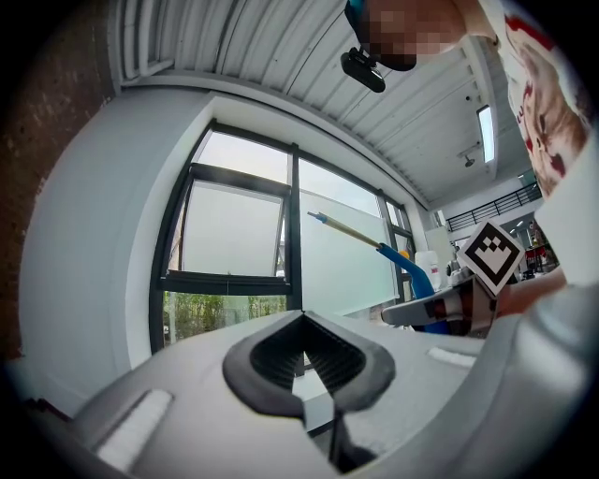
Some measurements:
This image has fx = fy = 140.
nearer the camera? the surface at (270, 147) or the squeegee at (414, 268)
squeegee at (414, 268)
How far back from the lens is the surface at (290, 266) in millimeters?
1015
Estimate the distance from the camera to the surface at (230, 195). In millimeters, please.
1052
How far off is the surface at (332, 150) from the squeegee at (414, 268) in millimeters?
1805
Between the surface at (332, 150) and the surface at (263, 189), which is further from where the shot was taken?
surface at (332, 150)
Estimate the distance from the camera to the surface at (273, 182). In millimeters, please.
1152
